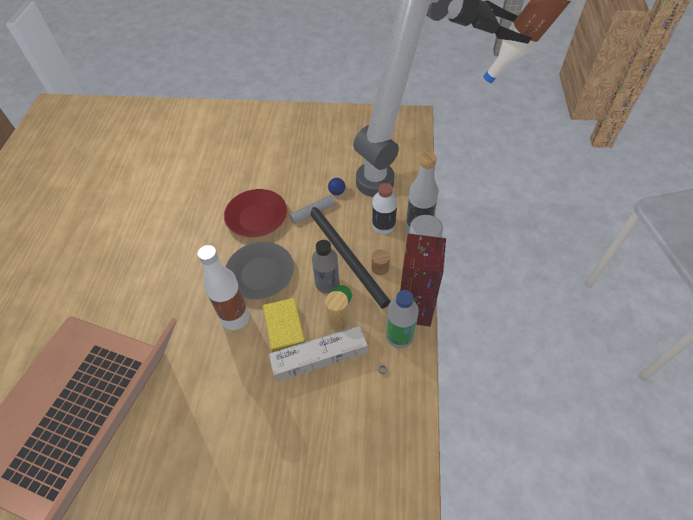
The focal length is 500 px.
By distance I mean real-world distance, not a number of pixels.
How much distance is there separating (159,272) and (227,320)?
0.235 m

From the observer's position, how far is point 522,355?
5.788 feet

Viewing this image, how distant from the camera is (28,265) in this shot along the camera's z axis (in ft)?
3.718

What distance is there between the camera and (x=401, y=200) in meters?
1.212

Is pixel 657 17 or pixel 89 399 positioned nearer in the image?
pixel 89 399

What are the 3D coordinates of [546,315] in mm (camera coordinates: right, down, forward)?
(739, 204, 1853)

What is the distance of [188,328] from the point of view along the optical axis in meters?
1.030

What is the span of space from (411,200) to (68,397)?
2.518 feet

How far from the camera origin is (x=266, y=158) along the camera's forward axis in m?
1.310

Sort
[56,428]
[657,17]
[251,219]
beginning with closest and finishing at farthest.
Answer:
[56,428] < [251,219] < [657,17]

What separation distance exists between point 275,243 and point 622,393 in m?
1.308

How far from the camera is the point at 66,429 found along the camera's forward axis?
0.906m

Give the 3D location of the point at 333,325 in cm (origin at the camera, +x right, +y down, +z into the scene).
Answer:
(-2.5, 13.1, 100.4)

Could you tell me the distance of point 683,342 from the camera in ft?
4.829

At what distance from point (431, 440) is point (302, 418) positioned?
23.5cm

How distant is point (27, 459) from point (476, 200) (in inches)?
71.96

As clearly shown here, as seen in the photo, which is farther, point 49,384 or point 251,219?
point 251,219

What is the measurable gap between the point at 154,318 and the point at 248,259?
23.0cm

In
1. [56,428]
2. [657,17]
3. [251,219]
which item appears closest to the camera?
[56,428]

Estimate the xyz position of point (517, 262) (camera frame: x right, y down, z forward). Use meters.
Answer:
(0.680, 0.009, 1.991)

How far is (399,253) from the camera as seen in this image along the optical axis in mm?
1123

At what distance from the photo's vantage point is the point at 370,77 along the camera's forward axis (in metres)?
2.703
